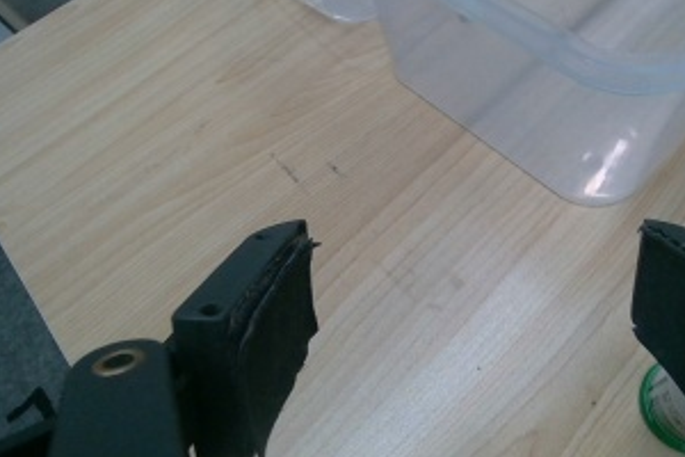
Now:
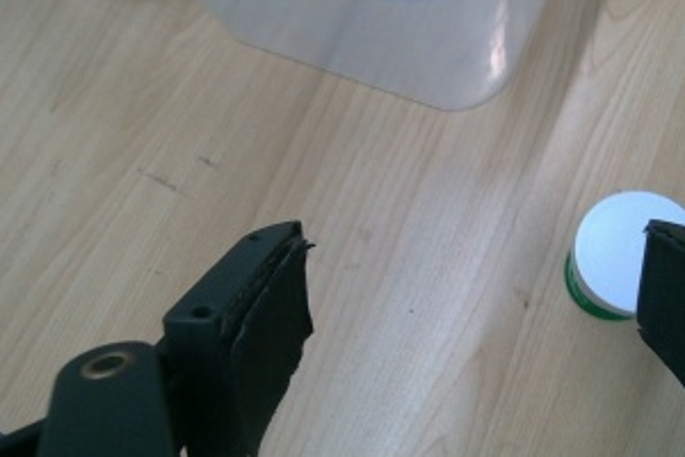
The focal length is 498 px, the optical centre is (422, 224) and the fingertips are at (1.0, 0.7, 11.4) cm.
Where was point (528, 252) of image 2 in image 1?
[609, 354]
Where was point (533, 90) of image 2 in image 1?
[653, 210]
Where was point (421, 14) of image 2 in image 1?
[582, 100]
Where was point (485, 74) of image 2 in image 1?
[613, 181]
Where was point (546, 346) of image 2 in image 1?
[603, 451]
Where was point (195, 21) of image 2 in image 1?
[367, 54]
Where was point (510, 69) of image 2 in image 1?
[637, 186]
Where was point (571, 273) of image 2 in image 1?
[648, 388]
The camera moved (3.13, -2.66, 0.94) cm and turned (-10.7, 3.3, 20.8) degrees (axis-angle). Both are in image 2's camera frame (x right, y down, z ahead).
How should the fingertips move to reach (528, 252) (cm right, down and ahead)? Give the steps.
Match in image 1: (609, 354)
Lens distortion: small
With the camera's turn undone = (609, 354) rotated by (10.7, -3.3, -20.8) degrees = (591, 192)
Parallax in x = 591 - 528 = 63 px
Pixels from centre = 591 - 422 = 169 px
Depth = (focal length × move right - pixels from centre × move ahead) / parallax = (498 × 3.13 - 169 × 0.94) / 63 = (1558.74 - 158.86) / 63 = 1399.88 / 63 = 22.2 cm
Right of the camera = (x - centre x) × depth / focal length = (528 - 422) × 22.2 / 498 = 4.7 cm
Down from the camera = (y - centre y) × depth / focal length = (252 - 224) × 22.2 / 498 = 1.2 cm
From the fingertips = (right, down, depth) - fingertips = (4.7, 1.2, 22.2) - (1.0, 0.7, 11.4) = (3.7, 0.5, 10.8) cm
Would closing now pinch that exact spot? no
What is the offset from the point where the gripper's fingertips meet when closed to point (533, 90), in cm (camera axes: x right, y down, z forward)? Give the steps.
Match in image 1: (653, 210)
Lens distortion: small
With the camera's turn undone = (653, 210) rotated by (10.7, -3.3, -20.8) degrees = (591, 41)
Parallax in x = 591 - 533 = 58 px
Pixels from centre = 591 - 422 = 169 px
Depth = (focal length × move right - pixels from centre × move ahead) / parallax = (498 × 3.13 - 169 × 0.94) / 58 = (1558.74 - 158.86) / 58 = 1399.88 / 58 = 24.1 cm
Right of the camera = (x - centre x) × depth / focal length = (533 - 422) × 24.1 / 498 = 5.4 cm
Down from the camera = (y - centre y) × depth / focal length = (90 - 224) × 24.1 / 498 = -6.5 cm
From the fingertips = (right, down, depth) - fingertips = (5.4, -6.5, 24.1) - (1.0, 0.7, 11.4) = (4.4, -7.2, 12.7) cm
Would closing now pinch that exact spot? no
